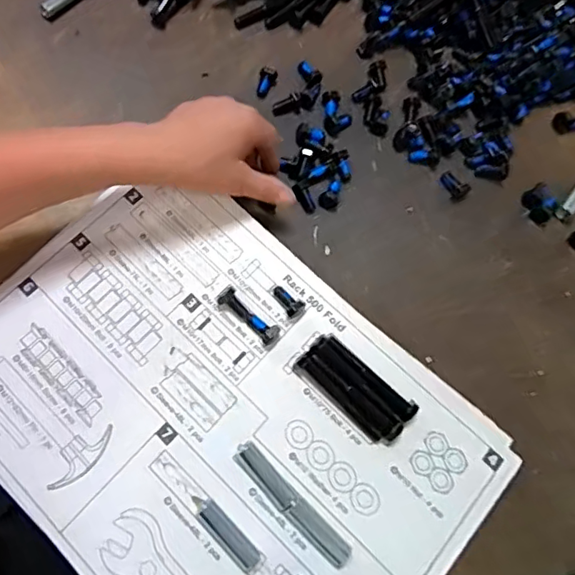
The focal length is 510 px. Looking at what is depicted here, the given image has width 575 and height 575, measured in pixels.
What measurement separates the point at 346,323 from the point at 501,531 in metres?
0.182

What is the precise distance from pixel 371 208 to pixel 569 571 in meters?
0.308

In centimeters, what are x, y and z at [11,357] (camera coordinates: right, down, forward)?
(-21.0, 5.3, 35.6)

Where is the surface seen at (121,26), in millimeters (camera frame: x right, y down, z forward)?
(-174, -273, 495)

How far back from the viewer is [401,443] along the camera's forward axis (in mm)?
419

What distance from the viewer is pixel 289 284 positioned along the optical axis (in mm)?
433

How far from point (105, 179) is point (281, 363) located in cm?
19.4

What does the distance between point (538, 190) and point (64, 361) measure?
1.491ft

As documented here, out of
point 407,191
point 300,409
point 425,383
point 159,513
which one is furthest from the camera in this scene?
point 407,191

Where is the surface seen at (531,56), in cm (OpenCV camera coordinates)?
(23.3, -23.5, 57.1)

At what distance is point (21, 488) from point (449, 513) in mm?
304

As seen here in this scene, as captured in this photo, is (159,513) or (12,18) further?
(12,18)

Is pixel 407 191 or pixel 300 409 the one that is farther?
pixel 407 191

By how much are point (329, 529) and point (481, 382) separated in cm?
17.9

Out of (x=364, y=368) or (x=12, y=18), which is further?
(x=12, y=18)

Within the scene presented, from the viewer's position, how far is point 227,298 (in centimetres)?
40.4

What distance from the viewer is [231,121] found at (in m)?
0.375

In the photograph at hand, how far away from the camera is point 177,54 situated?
498mm

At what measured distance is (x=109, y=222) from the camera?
0.404 meters

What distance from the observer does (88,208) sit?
40.7cm

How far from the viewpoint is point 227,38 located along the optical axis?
0.519 m

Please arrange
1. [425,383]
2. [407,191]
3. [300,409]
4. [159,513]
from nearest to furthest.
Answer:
1. [159,513]
2. [300,409]
3. [425,383]
4. [407,191]

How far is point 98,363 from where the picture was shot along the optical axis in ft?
1.225
